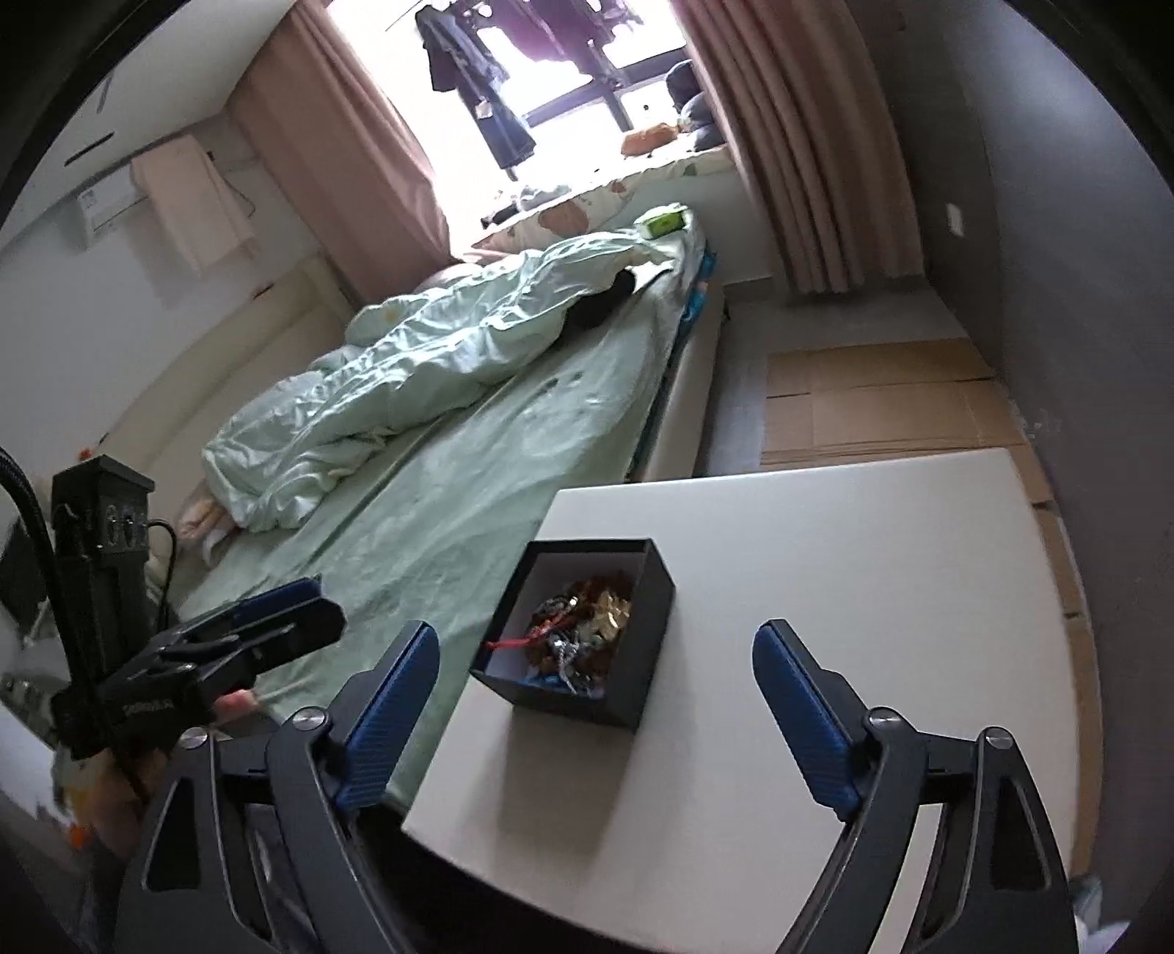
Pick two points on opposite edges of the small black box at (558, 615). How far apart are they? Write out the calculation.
Real size ≈ 11.3 cm
Endpoints: (501, 600), (660, 643)
Apparent size = sqrt((660 - 501)^2 + (643 - 600)^2) = 165 px
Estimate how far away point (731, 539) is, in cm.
33.0
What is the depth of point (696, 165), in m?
1.213
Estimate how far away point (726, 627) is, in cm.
28.2
